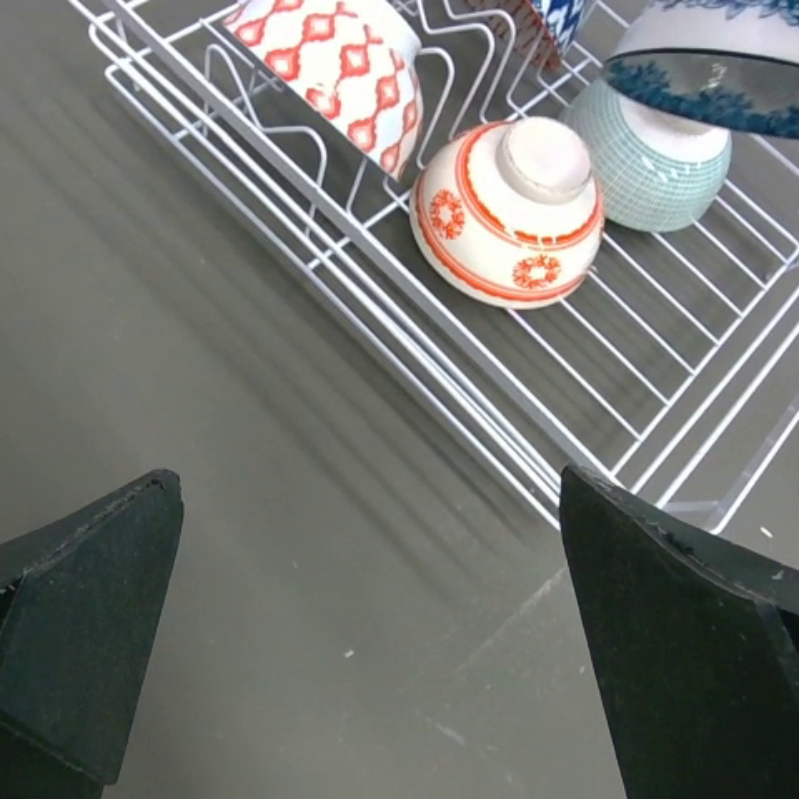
need width of the red-and-white patterned bowl seen at <508, 200>
In millimeters, please.
Answer:
around 101 millimeters
Do you think the red-and-white patterned bowl seen at <508, 200> or the rack is closer to the camera?
Answer:
the red-and-white patterned bowl
What distance is the blue floral bowl seen at <793, 54> from the camera at, in millimeters?
Answer:
around 216 millimeters
